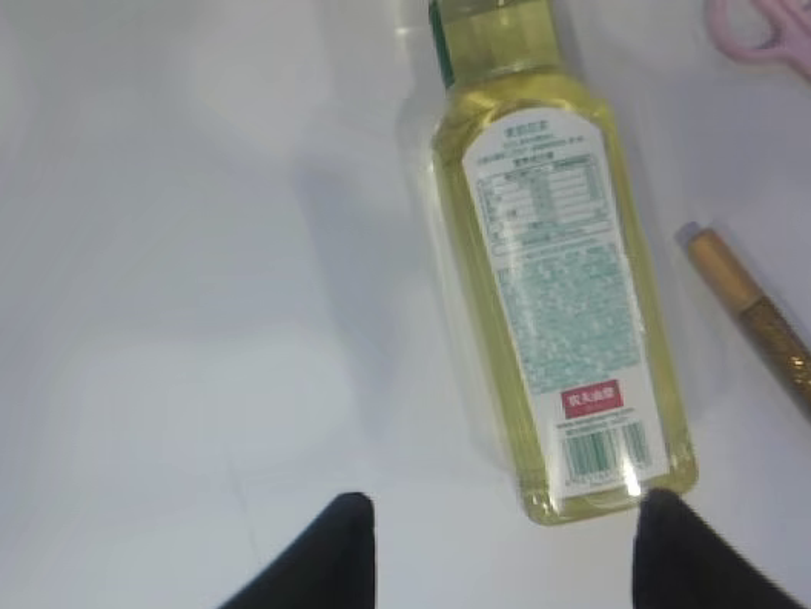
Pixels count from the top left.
Operator: The bottle sits on which side of the fingers, left or right?
Robot: Right.
Operator: Is the bottle beyond where the jaws end up after a 50 mm advance along their pointing direction?
Robot: Yes.
